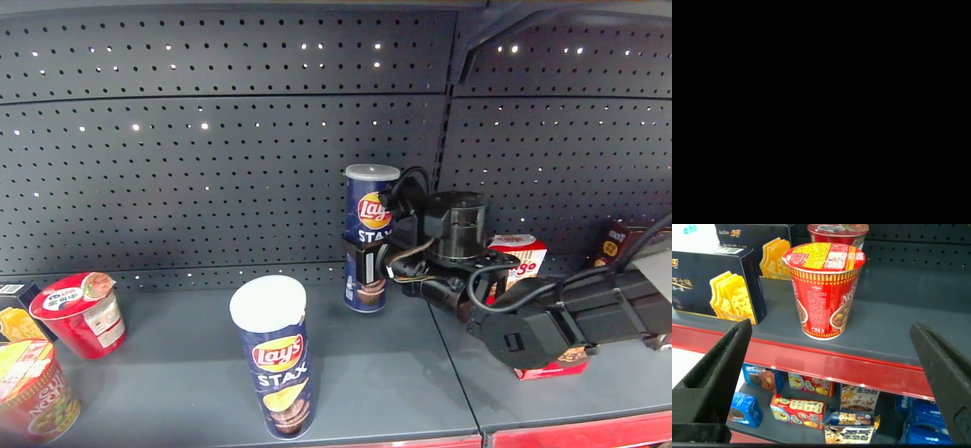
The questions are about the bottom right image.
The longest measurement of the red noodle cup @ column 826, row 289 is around 11.8 centimeters.
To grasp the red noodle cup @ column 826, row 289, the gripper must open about 7.5 centimeters.
